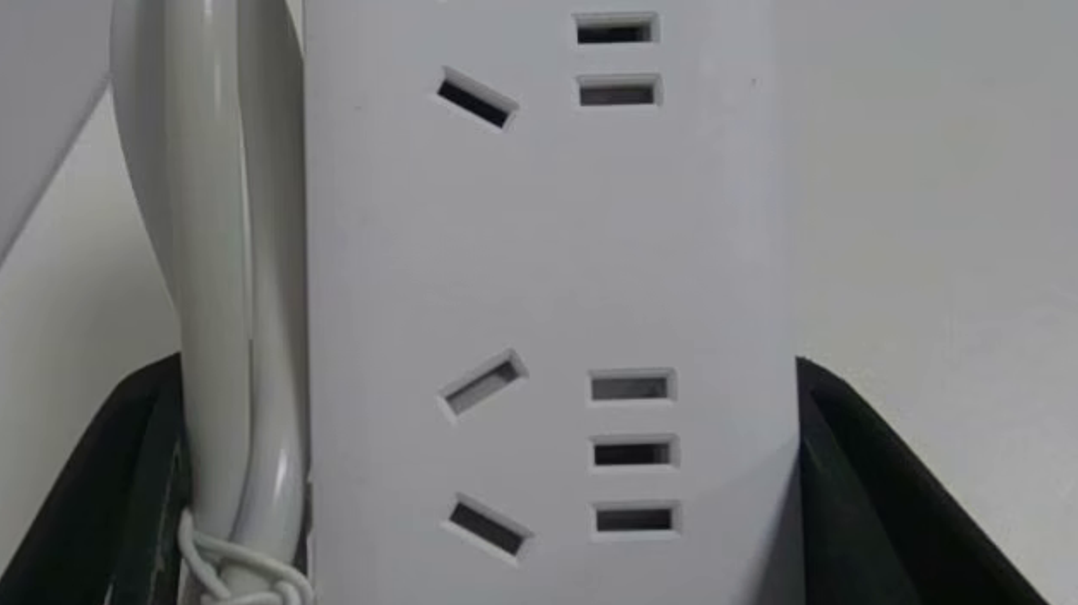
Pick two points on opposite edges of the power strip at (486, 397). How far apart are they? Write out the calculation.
Real size ≈ 4.6 cm
Edge pixels: (312, 404), (795, 387)
Apparent size = √((795 − 312)² + (404 − 387)²) = 483 px
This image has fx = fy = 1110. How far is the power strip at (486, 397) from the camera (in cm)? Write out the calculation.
Distance = focal length × real size ÷ apparent size = 1110 × 4.6 ÷ 483 = 10.6 cm
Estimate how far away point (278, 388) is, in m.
0.110
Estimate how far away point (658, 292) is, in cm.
10.7
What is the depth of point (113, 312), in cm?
28.8
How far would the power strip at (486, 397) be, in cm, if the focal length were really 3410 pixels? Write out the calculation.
Distance = focal length × real size ÷ apparent size = 3410 × 4.6 ÷ 483 = 32.5 cm
